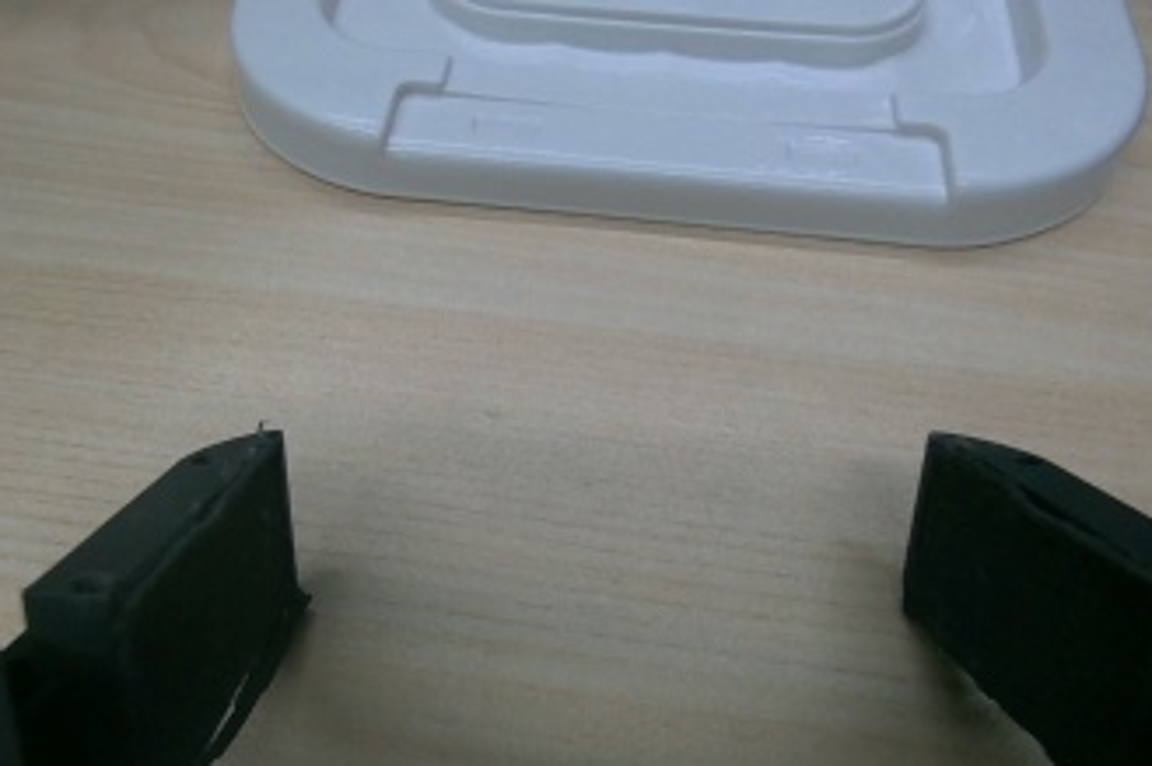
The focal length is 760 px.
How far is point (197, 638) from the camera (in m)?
0.063
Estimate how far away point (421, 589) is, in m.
0.101
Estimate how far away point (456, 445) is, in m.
0.111
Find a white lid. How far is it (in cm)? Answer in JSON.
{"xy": [894, 120], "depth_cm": 12.6}
